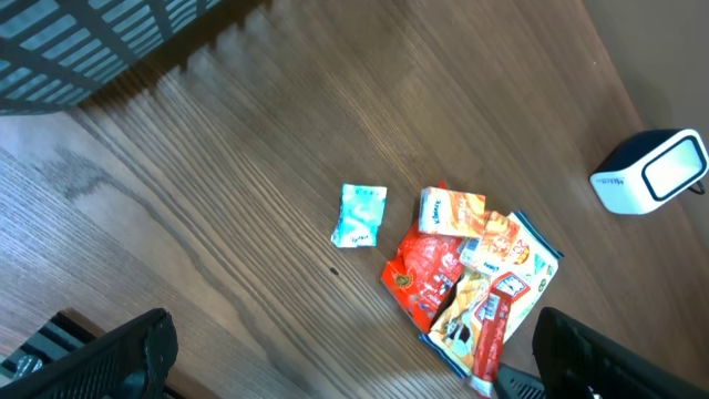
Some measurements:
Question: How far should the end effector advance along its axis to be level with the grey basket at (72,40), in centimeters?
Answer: 15.3 cm

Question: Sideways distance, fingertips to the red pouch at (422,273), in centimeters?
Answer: 8.1 cm to the right

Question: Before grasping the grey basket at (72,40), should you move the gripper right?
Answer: No

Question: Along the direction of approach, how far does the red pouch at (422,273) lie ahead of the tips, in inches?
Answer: 11.0 in

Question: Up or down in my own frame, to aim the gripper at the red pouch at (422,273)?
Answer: Down

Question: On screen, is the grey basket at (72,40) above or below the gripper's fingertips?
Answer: Above

